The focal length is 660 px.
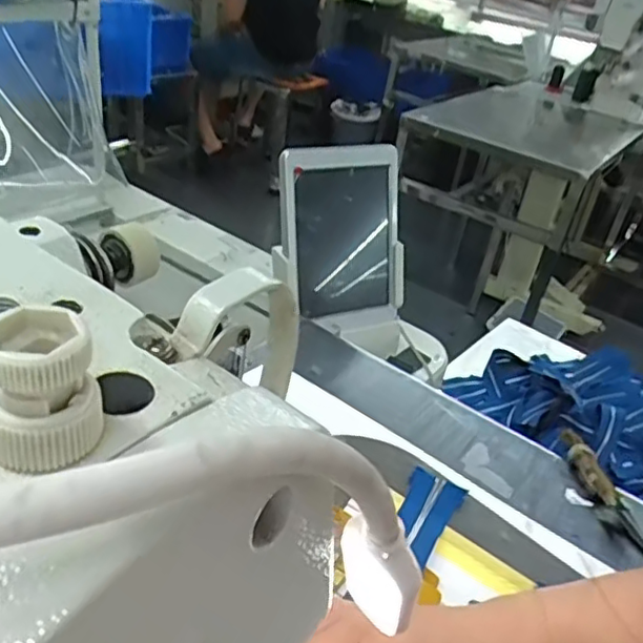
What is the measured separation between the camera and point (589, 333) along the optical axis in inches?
92.03

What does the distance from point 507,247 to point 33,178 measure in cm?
195.2

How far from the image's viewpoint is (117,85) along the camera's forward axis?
1539 millimetres

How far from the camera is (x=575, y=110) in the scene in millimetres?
2328

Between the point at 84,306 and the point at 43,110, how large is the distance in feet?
2.669

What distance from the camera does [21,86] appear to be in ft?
2.740

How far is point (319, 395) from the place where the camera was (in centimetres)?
55.5

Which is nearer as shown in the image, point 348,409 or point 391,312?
point 348,409

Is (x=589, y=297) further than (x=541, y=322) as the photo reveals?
Yes

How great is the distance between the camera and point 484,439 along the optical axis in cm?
53.1

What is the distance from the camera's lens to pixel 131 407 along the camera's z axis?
0.126 meters

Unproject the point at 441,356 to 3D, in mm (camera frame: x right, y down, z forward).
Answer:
(151, 44, 828)

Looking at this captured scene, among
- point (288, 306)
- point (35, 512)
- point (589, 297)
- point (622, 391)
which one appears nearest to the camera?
point (35, 512)

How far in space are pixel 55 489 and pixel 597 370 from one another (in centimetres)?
101.1

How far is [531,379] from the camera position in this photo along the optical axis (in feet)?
3.420

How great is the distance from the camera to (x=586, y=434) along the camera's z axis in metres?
0.910

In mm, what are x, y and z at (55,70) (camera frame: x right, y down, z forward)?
(-361, -340, 896)

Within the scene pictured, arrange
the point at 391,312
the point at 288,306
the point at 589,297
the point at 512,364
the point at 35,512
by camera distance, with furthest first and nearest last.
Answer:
the point at 589,297 → the point at 512,364 → the point at 391,312 → the point at 288,306 → the point at 35,512

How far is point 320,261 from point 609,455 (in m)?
0.500

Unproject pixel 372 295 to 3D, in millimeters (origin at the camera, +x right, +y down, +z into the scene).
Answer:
(62, -31, 806)

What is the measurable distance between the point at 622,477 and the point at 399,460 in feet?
1.808

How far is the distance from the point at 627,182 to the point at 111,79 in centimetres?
203.4

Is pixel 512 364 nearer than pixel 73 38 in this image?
No
